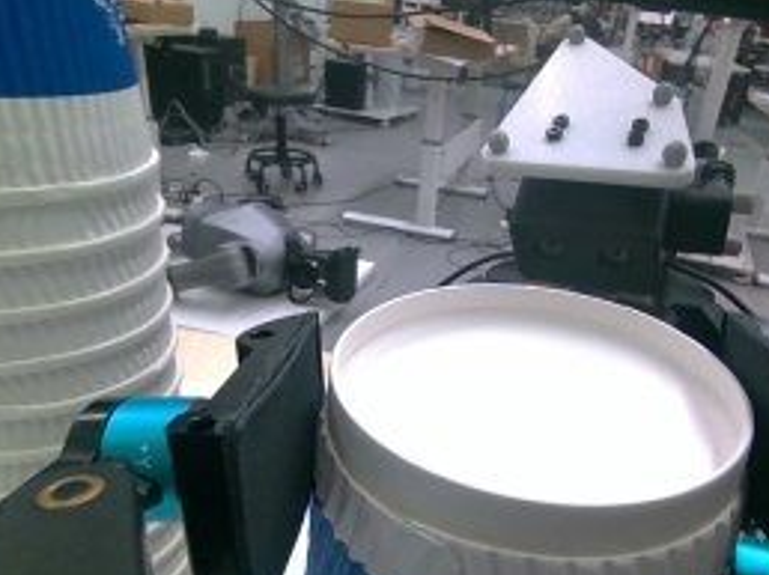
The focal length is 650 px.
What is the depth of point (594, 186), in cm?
17.0
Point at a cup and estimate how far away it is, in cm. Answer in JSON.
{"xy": [532, 487], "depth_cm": 7.6}
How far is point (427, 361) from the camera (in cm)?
9.8
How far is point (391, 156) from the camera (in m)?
3.833
